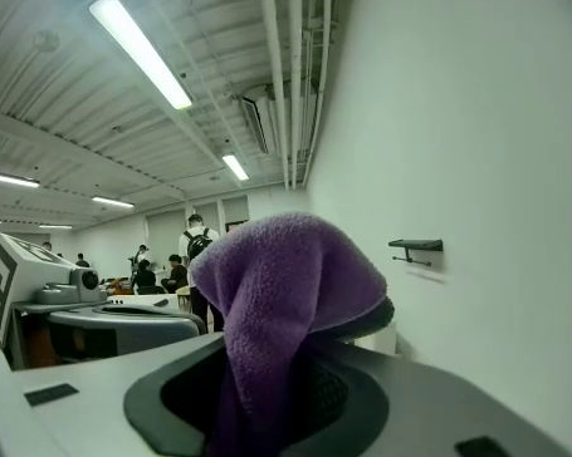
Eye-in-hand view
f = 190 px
How far off is the point at (294, 147) from whoever took this picture in m? Use a full sentence. As far as I can tell, the point at (294, 147) is 2.63 meters from the camera.
how about the point at (429, 308), is it farther than 0.52 meters from the camera
(yes/no) yes
3 meters: is the point at (355, 107) farther than that from the camera? (yes/no) no
Find the distance between the point at (322, 78) and the camera. In m, please. Use a full sentence. As far as I can tell, the point at (322, 78) is 1.43 meters from the camera.
distance from camera to the point at (368, 102) in m? Use a full sentence. As far as I can tell, the point at (368, 102) is 1.03 meters from the camera.
What is the direct line distance between the point at (294, 147) and the point at (429, 308) in m? Use a full sentence. Going straight from the point at (294, 147) to the point at (429, 308) covers 2.47 meters.
